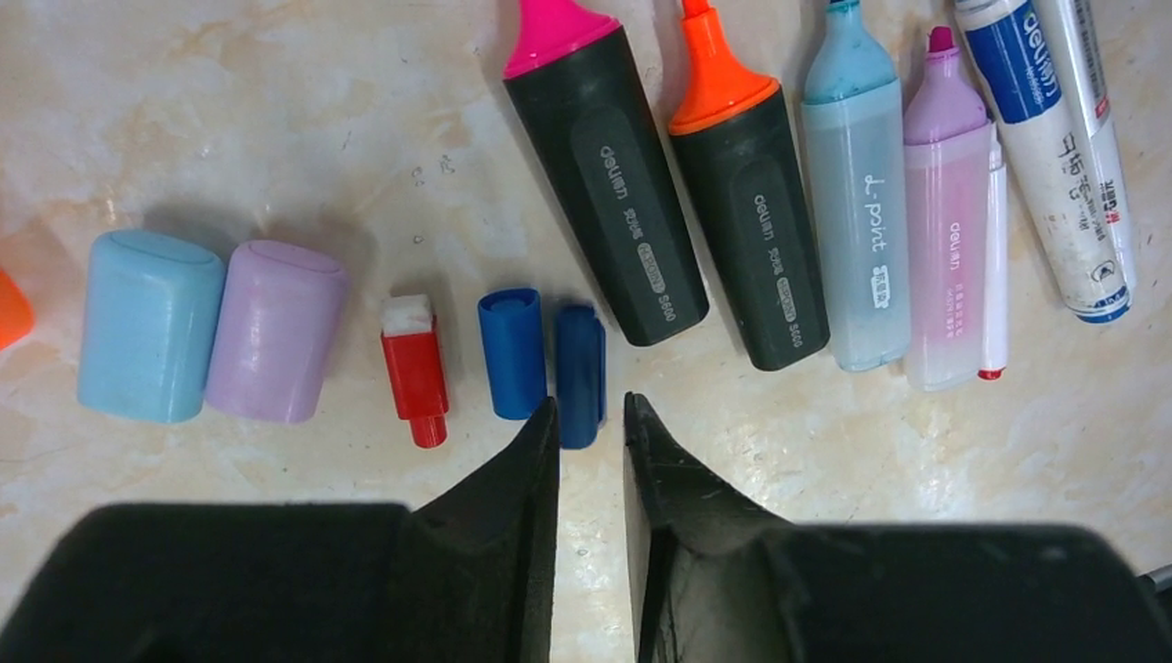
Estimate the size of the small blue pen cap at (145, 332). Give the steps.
True size ≈ 4.1 cm
Endpoints: (131, 417), (163, 234)
Size in the image = √((163 - 131)² + (417 - 234)²) = 186 px
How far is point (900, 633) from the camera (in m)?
0.031
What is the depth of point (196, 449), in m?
0.155
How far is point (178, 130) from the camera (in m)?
0.124
